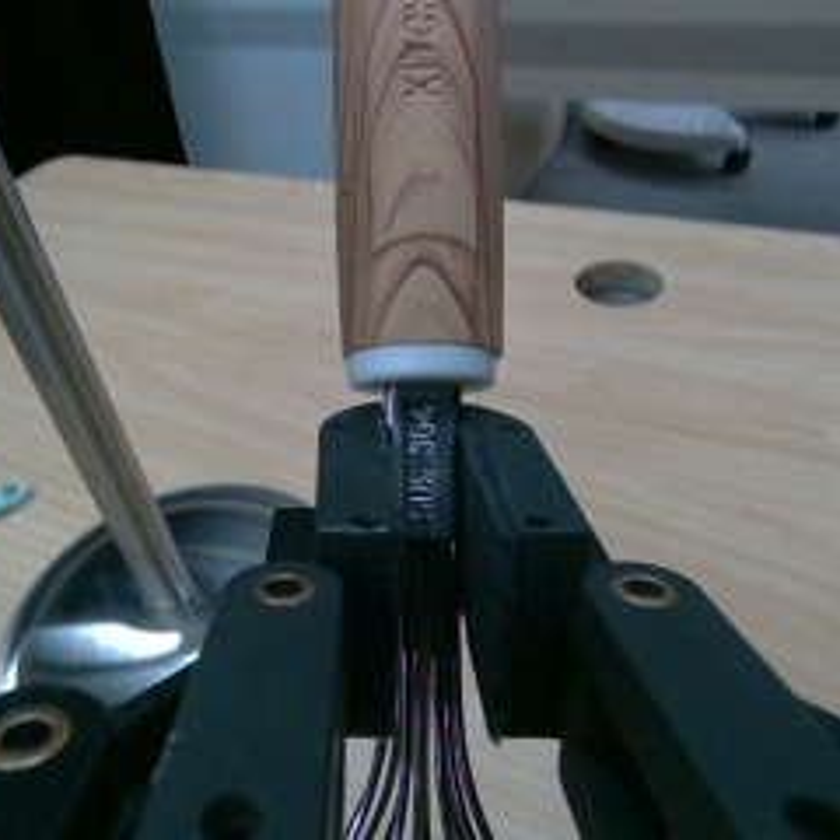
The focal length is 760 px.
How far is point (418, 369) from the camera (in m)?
0.100
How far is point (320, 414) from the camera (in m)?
0.387
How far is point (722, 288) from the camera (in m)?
0.424
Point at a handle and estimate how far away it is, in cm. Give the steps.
Location: (414, 43)
Edge pixels: (341, 194), (498, 194)
Apparent size = 498 - 341 = 157 px
True size: about 2.2 cm
Distance = focal length * true size / apparent size = 760 * 2.2 / 157 = 10.6 cm
